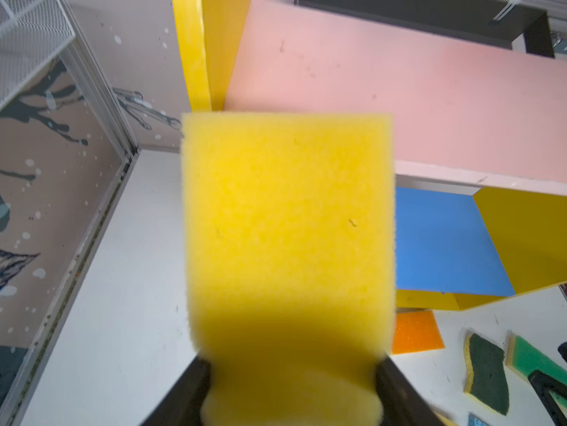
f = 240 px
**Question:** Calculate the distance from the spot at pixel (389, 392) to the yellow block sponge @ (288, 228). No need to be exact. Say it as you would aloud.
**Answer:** Five centimetres.

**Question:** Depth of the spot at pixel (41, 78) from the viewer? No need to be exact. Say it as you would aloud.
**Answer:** Forty-three centimetres.

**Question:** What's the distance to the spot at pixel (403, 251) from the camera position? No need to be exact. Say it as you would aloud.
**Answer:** Forty-three centimetres.

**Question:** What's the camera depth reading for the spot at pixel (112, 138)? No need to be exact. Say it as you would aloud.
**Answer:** Sixty-two centimetres.

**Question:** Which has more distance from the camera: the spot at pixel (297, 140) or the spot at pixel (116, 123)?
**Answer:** The spot at pixel (116, 123).

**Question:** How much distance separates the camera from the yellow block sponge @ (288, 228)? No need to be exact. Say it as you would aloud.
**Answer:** Eight centimetres.

